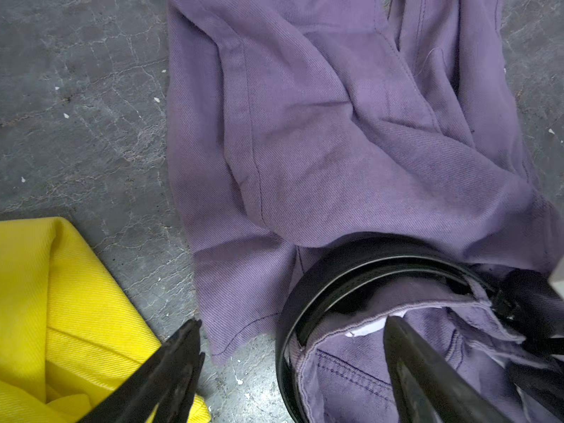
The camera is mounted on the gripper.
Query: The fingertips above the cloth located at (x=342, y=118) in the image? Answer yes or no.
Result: no
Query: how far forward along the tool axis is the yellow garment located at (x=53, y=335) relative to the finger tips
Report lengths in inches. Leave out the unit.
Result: 2.0
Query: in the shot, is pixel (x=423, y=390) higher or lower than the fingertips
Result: lower
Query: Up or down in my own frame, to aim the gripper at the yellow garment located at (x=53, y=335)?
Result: down
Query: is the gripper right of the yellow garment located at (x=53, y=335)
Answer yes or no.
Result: yes
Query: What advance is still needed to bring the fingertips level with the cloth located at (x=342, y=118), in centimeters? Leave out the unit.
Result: 12.5
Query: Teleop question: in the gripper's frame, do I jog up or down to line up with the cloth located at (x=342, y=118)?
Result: up
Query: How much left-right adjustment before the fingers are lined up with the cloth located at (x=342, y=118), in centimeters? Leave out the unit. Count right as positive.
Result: 3.7
